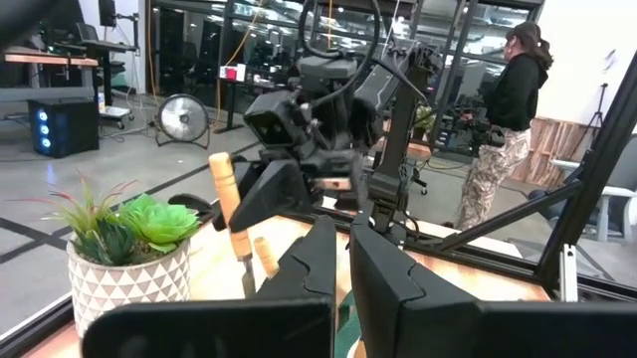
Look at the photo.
The camera is separated from the spot at x=285, y=182 by 0.30 meters.
The spot at x=85, y=125 sits 3.07 meters from the camera.
The depth of the spot at x=436, y=120 is 2.11 meters.
From where the picture was taken, the spot at x=459, y=121 is about 2.09 meters away.
